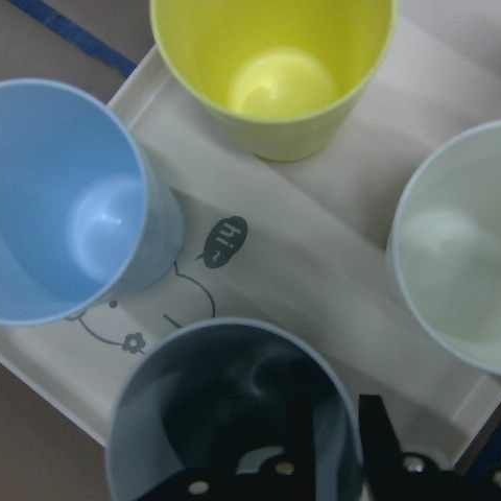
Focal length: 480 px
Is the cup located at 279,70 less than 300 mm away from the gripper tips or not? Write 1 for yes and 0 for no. 1
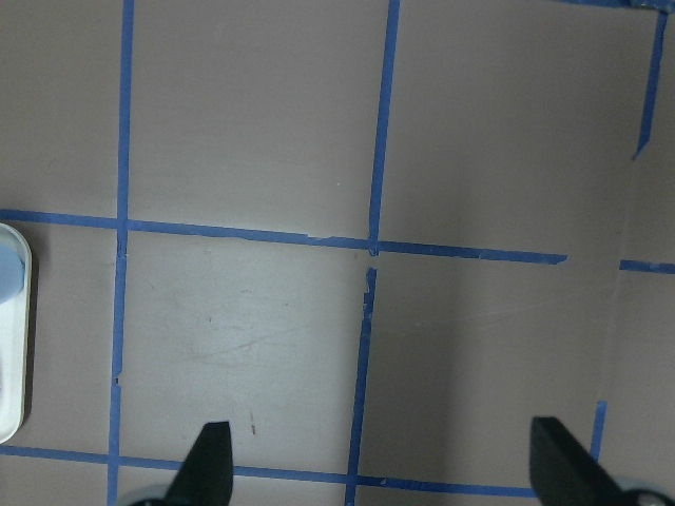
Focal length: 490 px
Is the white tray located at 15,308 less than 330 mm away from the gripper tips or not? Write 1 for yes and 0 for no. 0
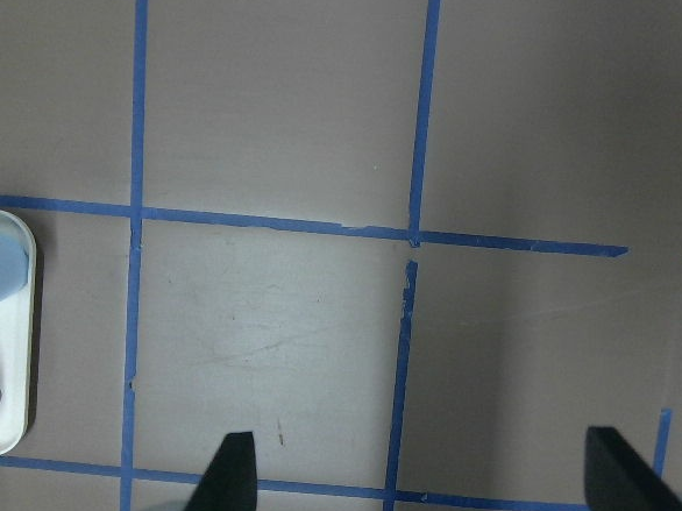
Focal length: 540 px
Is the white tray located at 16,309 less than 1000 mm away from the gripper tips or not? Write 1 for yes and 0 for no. 1
